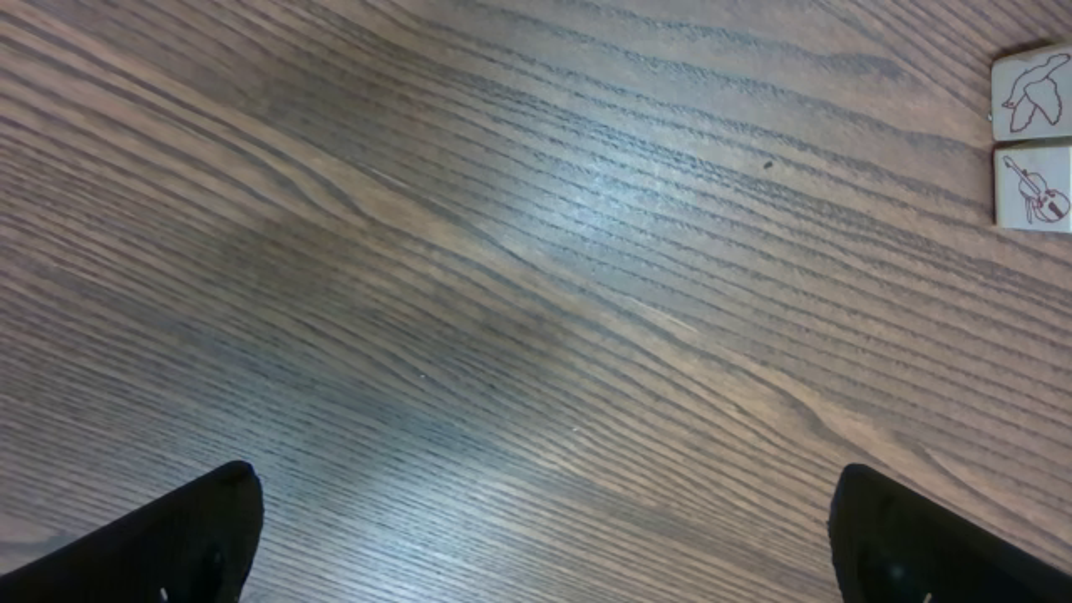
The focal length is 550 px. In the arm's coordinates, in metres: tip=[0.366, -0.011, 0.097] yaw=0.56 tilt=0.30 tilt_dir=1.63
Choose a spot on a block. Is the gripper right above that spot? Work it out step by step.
Block: at (1029, 74)
Spot straight below the gripper: (493, 340)
Offset right in the picture ≈ 0.185 m
Offset up in the picture ≈ 0.095 m
Picture right, in the arm's axes = (cos(yaw), sin(yaw)) = (cos(0.56), sin(0.56)) = (0.847, 0.531)
Picture up, in the arm's axes = (-sin(yaw), cos(yaw)) = (-0.531, 0.847)
Move = offset right × picture right + offset up × picture up = 0.185 × (0.847, 0.531) + 0.095 × (-0.531, 0.847) = (0.106, 0.179) m
Goal = tip + move = (0.366, -0.011) + (0.106, 0.179) = (0.472, 0.168) m
Distance to move = √(0.106² + 0.179²) = 0.208 m
Lined up (within 0.02 m)? 0.208 ≥ 0.02, so no
